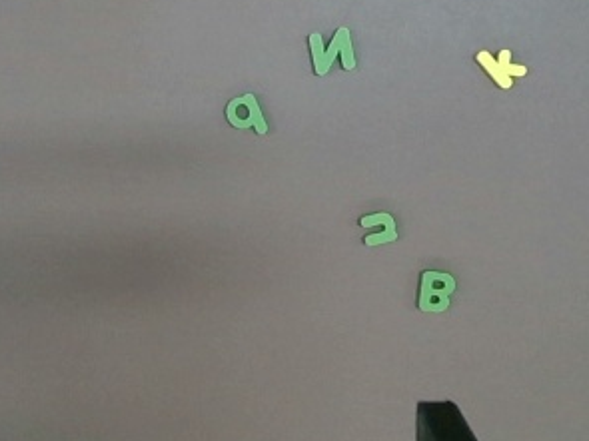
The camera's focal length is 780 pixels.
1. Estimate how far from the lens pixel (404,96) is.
573 mm.
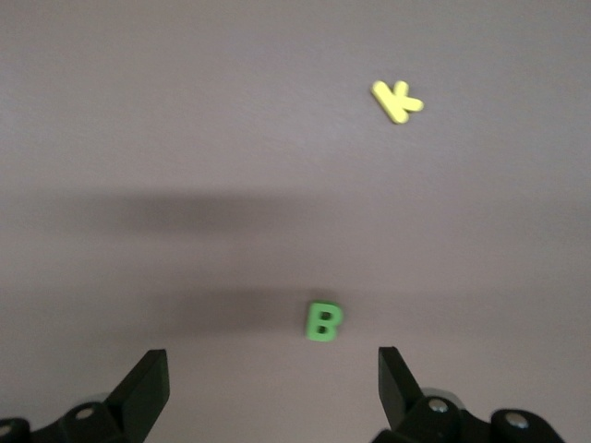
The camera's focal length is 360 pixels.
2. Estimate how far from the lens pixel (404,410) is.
113 mm.
